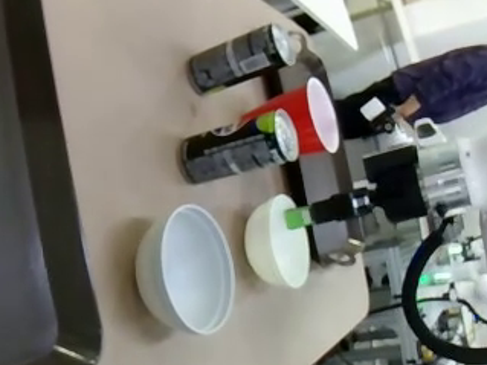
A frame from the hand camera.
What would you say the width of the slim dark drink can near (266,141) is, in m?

0.046 meters

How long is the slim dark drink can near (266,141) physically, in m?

0.119 meters

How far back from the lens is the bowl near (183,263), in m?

0.517 meters

